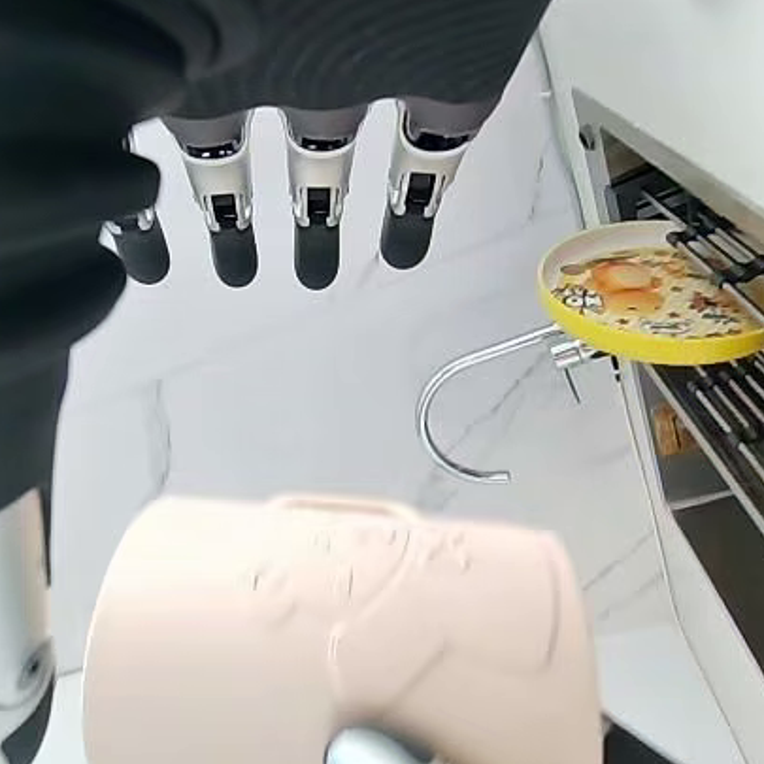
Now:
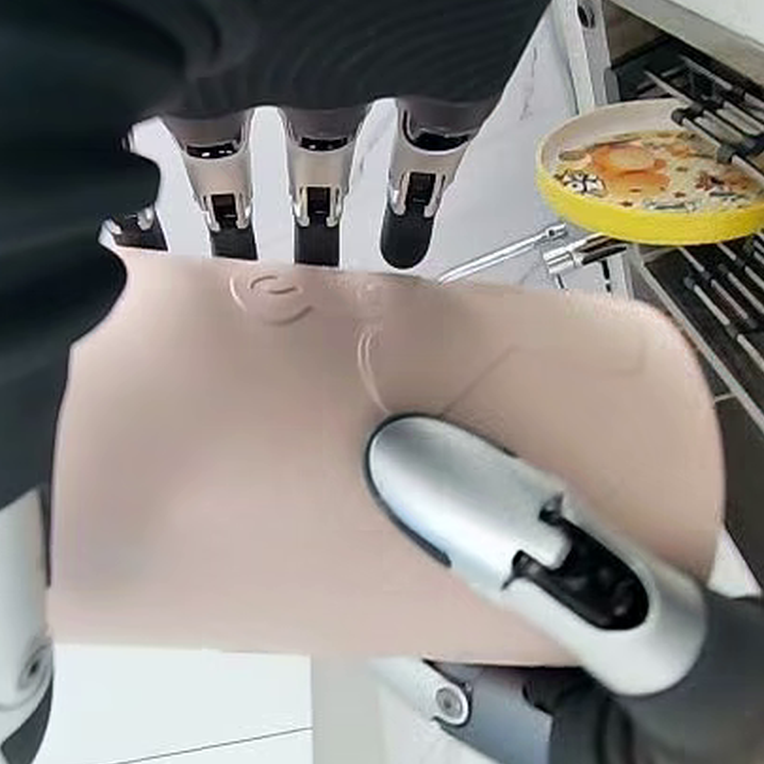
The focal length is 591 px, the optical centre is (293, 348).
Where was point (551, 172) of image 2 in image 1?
[553, 286]
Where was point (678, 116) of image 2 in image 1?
[672, 238]
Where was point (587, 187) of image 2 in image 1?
[586, 303]
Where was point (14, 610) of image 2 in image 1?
on the gripper
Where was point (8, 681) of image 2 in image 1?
on the gripper
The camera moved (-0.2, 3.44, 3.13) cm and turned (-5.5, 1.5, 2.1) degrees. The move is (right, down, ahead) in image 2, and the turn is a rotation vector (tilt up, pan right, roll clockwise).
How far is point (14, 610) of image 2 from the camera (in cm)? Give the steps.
In image 1: it moves with the camera, so can't triangulate
Depth ≈ 7.0 cm
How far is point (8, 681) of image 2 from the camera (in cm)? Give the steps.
In image 1: it moves with the camera, so can't triangulate
Depth ≈ 7.3 cm
